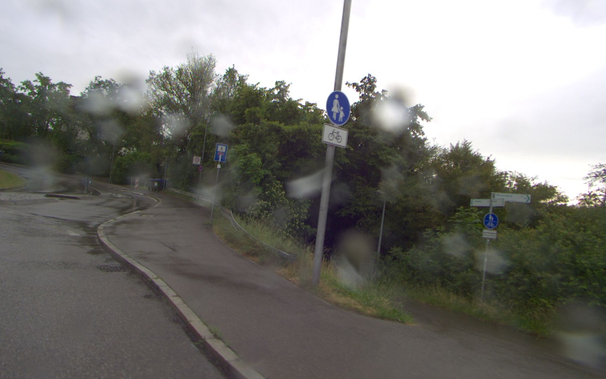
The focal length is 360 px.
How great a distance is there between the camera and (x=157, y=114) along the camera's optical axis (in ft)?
120

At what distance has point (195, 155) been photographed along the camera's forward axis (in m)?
32.4

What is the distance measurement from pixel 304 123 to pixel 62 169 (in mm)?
49777

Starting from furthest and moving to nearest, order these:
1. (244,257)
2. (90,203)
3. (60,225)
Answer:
(90,203) → (60,225) → (244,257)

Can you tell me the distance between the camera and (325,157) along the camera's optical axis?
16.9 meters

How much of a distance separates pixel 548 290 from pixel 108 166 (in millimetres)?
57100

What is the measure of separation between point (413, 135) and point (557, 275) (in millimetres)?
12124

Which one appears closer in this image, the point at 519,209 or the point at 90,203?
the point at 519,209

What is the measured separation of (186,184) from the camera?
121ft

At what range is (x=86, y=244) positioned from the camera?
26.8 feet

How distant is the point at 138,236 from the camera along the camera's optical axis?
373 inches

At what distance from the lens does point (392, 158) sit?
1755 centimetres

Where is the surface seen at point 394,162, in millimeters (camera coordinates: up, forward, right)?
(1186, 17052, 4252)

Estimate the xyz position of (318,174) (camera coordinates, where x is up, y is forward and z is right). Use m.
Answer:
(0.77, 19.98, 0.87)

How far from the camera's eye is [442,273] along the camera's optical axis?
12245 mm

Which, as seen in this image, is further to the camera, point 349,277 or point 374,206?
point 374,206

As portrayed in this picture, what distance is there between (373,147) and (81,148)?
194 feet

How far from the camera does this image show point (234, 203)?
14298mm

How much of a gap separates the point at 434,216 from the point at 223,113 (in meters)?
11.9

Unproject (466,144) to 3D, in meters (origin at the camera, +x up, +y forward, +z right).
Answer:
(2.01, 17.24, 7.62)

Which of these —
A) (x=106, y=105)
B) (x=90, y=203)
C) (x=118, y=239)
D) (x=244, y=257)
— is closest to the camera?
(x=244, y=257)

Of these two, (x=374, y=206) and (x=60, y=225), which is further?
(x=374, y=206)

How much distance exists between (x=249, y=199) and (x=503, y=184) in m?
10.2
